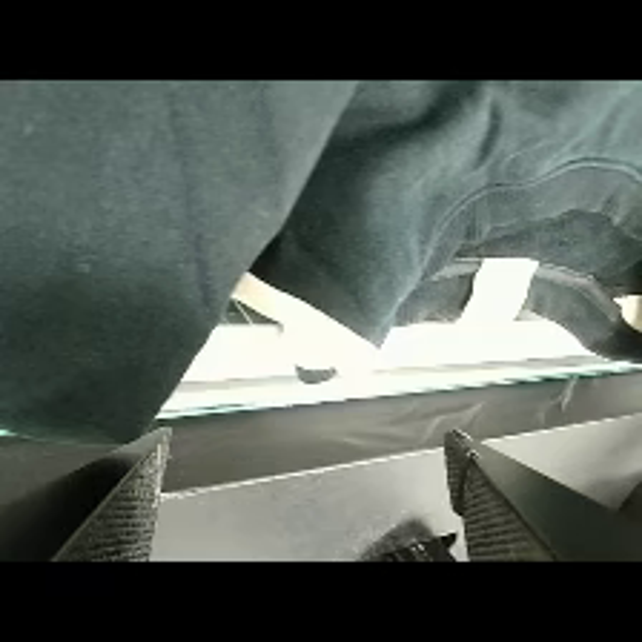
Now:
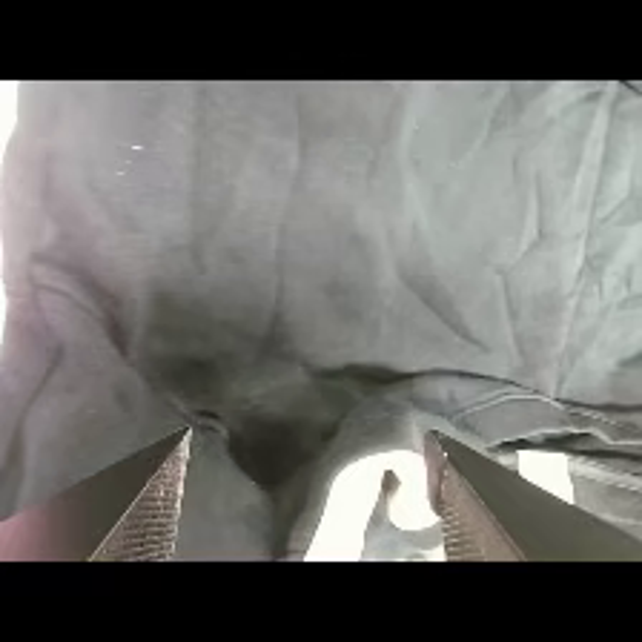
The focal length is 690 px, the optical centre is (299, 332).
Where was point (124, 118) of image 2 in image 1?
out of view
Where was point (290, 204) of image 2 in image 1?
out of view
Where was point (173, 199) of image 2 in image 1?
out of view
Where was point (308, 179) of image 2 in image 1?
out of view
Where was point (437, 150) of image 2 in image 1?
out of view
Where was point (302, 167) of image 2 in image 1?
out of view
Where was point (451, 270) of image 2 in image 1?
out of view
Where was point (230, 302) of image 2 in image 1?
out of view
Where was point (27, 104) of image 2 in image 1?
out of view
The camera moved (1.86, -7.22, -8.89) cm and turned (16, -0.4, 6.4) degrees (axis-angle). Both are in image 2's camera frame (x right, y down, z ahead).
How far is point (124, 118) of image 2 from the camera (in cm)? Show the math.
Same point in image 1: out of view, so can't triangulate
Estimated depth: about 22.4 cm
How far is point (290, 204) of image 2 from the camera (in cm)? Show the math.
Same point in image 1: out of view, so can't triangulate
Estimated depth: about 26.8 cm
